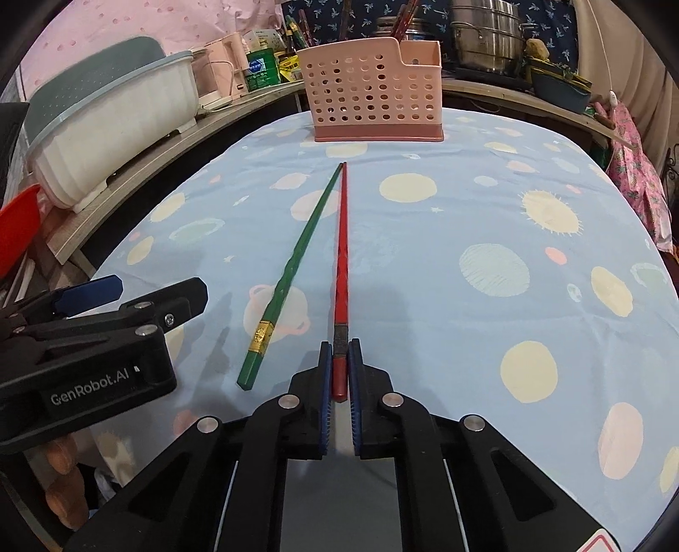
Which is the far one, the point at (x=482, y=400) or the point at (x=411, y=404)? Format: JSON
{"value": "point at (x=482, y=400)"}
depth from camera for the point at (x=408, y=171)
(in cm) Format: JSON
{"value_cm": 23.7}
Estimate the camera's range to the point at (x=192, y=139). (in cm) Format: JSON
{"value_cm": 35.5}
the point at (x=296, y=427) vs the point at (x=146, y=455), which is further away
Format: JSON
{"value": "point at (x=146, y=455)"}
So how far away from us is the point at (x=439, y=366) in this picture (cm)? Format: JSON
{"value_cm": 11.6}
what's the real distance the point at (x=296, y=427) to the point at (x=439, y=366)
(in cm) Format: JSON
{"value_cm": 7.7}
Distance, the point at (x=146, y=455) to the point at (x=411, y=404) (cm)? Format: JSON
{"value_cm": 15.3}
